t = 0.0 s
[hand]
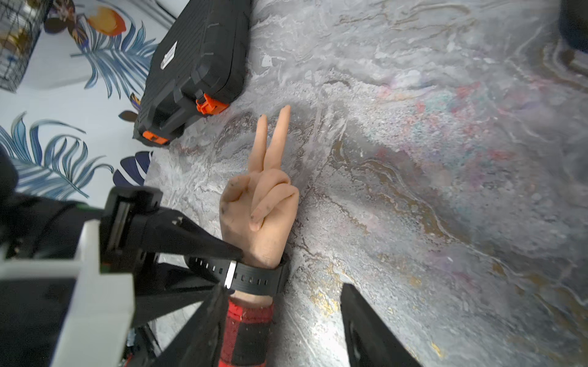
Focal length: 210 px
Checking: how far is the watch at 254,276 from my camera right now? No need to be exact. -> The depth is 7 in.
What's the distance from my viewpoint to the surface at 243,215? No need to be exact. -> 8 in.
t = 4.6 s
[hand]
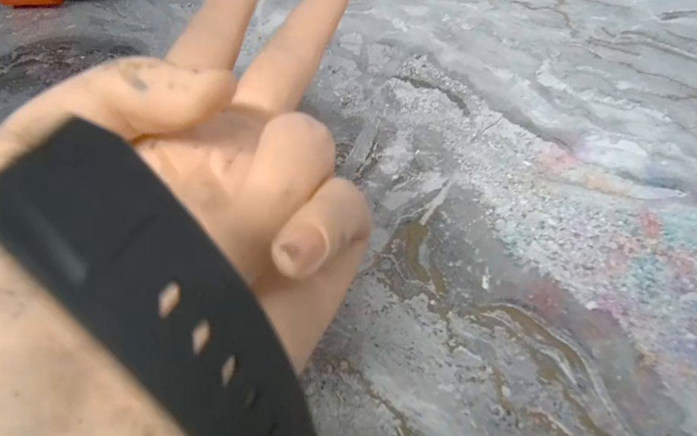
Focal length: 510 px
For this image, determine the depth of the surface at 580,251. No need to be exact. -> It's roughly 7 in from the lens.
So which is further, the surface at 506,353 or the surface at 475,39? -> The surface at 475,39 lies farther out.
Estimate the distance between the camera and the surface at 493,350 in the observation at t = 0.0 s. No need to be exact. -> Approximately 5 in.
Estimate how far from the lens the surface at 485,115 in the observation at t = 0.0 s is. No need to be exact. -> The camera is 6 in from the surface at 485,115 in the observation at t = 0.0 s.
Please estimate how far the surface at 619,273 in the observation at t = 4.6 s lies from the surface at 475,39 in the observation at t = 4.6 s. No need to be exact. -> Approximately 5 in.
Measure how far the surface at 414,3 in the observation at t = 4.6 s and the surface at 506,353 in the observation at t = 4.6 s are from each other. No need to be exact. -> About 7 in apart.
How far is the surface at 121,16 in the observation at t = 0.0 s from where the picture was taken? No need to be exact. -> Its depth is about 24 in.
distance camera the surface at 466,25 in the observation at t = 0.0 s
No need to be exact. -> Close to 7 in.
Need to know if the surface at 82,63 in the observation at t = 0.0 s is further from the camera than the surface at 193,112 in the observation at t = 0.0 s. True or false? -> True.
